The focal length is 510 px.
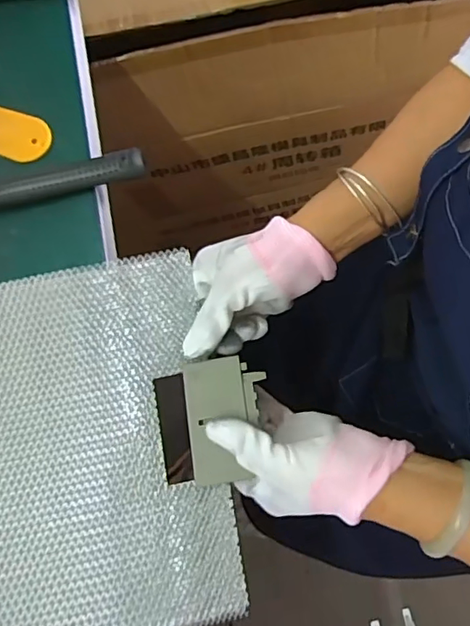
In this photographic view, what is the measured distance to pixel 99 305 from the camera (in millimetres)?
393

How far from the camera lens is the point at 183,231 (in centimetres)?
84.4

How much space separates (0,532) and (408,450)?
0.278 metres

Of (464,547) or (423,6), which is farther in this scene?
(423,6)

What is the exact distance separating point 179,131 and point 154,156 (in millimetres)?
52

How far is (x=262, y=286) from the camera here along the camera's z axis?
0.350m

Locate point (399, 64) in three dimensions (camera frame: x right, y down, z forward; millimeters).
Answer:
(180, -272, 522)

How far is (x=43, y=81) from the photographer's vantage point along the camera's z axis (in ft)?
1.463

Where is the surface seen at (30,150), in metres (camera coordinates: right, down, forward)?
(-0.152, -0.127, 0.429)

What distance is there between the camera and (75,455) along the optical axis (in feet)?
1.242

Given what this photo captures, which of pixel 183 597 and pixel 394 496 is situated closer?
pixel 394 496

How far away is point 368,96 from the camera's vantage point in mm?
564

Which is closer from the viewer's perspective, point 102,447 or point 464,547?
point 464,547

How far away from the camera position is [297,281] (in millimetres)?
359

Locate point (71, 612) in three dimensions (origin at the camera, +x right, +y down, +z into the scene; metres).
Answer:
(-0.099, 0.191, 0.357)

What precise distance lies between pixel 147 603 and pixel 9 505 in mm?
114

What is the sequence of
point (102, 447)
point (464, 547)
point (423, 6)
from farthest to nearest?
point (423, 6) → point (102, 447) → point (464, 547)

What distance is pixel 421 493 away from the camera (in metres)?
0.310

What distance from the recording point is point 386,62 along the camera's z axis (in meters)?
0.521

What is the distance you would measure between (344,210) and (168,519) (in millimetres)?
244

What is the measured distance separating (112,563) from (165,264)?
20.5cm

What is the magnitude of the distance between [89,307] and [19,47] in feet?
0.763

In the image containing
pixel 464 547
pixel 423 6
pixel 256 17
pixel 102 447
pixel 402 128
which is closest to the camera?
pixel 464 547
